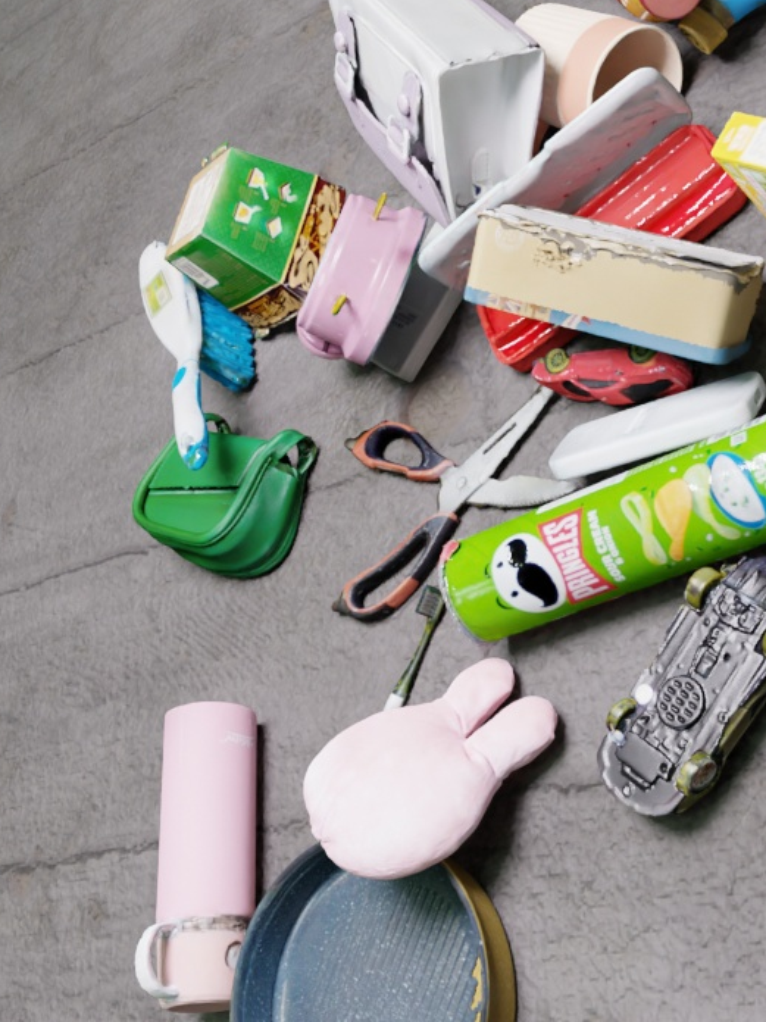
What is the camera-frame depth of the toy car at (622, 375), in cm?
85.6
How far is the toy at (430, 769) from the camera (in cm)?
81.2
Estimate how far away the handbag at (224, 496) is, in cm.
104.3
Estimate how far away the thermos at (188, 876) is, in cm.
90.8
